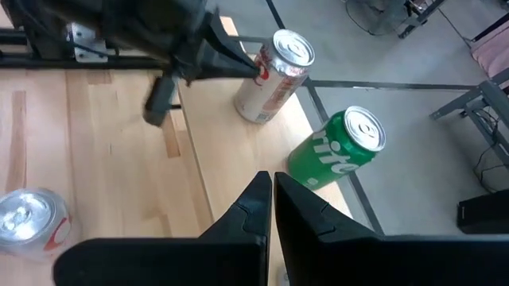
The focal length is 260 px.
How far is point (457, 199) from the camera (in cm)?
202.0
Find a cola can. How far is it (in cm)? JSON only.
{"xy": [34, 210], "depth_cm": 25.1}
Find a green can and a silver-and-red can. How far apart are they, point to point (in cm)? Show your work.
Green can: at (343, 146), depth ≈ 26.7 cm
Silver-and-red can: at (285, 58), depth ≈ 29.0 cm
Gap in the image plane ≈ 11.4 cm
Depth gap = 29.0 − 26.7 = 2.3 cm
Total distance = √(gap in the image plane² + depth gap²) = √(11.4² + 2.3²) = 11.6 cm
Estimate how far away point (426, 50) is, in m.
3.176
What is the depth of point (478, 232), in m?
1.802
